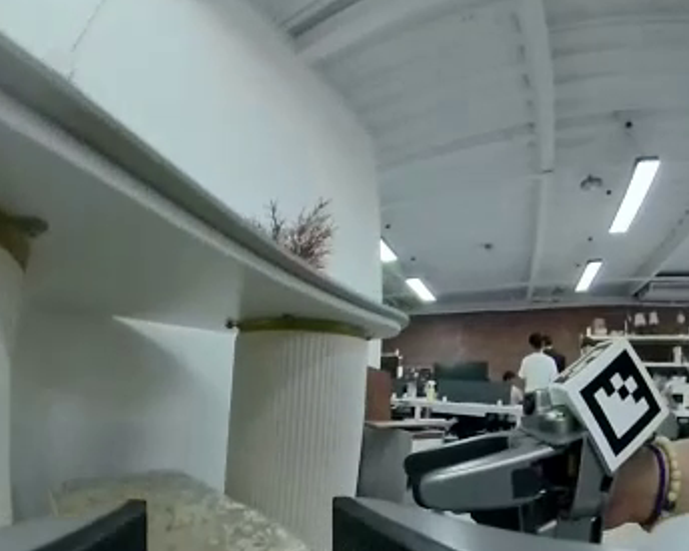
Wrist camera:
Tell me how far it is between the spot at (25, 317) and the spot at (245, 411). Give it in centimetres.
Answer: 49.8 centimetres
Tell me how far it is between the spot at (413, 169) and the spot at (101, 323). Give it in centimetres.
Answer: 312.9 centimetres
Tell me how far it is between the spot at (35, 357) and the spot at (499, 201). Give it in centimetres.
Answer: 412.4 centimetres
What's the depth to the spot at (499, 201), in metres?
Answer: 3.589 metres
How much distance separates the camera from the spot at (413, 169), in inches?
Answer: 124.7 inches
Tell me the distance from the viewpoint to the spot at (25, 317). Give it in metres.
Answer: 0.379 metres
